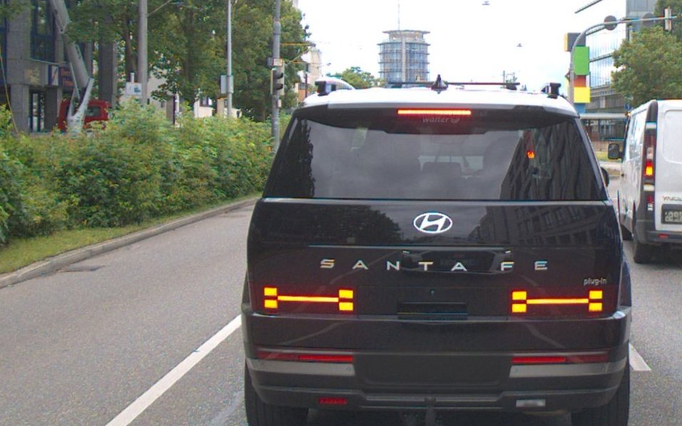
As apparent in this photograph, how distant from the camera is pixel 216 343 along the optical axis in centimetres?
858

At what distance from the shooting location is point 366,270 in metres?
4.95

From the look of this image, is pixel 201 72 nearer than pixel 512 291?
No

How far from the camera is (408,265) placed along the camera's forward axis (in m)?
4.83

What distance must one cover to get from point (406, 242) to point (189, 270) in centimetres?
940

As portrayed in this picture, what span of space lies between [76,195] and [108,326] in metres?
8.13

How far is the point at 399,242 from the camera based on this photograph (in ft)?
15.9

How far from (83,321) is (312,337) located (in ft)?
18.6

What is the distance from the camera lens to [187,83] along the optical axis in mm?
50615

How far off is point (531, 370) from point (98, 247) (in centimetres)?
1195

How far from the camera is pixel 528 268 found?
15.9ft

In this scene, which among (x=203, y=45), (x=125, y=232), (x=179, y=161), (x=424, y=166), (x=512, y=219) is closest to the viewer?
(x=512, y=219)

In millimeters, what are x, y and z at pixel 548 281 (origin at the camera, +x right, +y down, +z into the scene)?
(891, 284, 4908)

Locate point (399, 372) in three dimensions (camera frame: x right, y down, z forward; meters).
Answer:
(0.25, 0.64, 4.89)

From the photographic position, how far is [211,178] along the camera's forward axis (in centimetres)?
2262

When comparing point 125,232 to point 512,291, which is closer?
point 512,291

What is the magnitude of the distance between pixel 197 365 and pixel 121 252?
29.3 feet

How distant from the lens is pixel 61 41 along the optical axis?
47.3 m

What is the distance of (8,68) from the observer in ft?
143

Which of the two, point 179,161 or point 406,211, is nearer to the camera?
point 406,211

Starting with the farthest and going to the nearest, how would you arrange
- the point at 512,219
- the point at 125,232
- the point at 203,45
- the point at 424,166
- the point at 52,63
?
the point at 203,45 > the point at 52,63 > the point at 125,232 > the point at 424,166 > the point at 512,219

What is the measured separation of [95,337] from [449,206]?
16.5 ft

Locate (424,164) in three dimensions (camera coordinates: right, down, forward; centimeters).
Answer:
(50, -27, 691)
